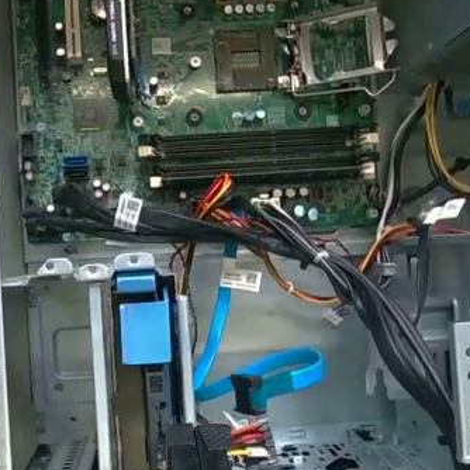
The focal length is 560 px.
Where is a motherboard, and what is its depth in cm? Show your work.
Pixel: (201, 38)
Endpoints: (17, 61), (383, 61)
Apparent size = 383 - 17 = 366 px
True size ≈ 24.4 cm
Depth = focal length * true size / apparent size = 560 * 24.4 / 366 = 37.3 cm
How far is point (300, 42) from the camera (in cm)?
37.8
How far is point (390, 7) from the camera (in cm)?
36.3
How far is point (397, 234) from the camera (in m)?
0.35
